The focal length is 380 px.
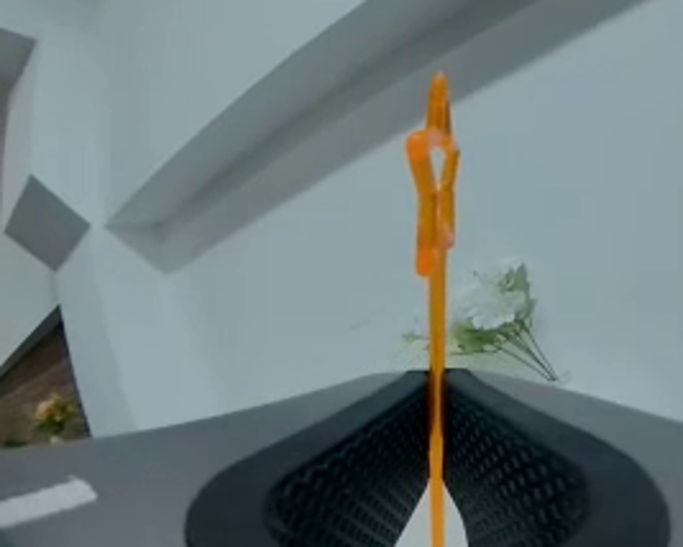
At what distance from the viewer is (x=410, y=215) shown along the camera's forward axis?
636 mm

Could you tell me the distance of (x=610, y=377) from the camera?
478 millimetres

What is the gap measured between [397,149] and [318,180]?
17.9 centimetres

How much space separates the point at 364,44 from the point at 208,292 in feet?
2.24

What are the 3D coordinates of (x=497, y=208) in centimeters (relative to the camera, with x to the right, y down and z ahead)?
(23.5, -9.4, 54.6)

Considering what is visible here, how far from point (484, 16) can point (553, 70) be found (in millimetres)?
158

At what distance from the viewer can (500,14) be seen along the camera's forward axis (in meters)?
0.49

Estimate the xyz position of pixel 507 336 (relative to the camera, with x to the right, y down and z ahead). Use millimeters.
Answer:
(213, 89, 482)

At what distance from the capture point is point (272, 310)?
2.782 ft

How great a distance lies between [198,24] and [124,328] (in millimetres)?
723

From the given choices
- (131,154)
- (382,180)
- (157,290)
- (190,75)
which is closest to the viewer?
(382,180)

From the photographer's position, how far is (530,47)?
47.5 cm

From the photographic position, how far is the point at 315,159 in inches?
29.14

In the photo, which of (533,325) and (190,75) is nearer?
(533,325)

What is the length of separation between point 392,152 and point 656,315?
493 mm

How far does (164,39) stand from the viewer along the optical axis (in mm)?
788

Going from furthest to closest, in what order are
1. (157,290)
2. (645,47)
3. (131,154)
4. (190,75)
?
1. (157,290)
2. (131,154)
3. (190,75)
4. (645,47)

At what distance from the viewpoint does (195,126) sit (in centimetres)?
71.0

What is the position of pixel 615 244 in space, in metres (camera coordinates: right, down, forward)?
(0.376, -0.027, 0.450)

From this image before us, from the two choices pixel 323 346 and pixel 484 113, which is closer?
pixel 484 113

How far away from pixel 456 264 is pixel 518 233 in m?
0.11

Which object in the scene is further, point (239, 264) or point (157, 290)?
point (157, 290)

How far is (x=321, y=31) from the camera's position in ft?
1.71
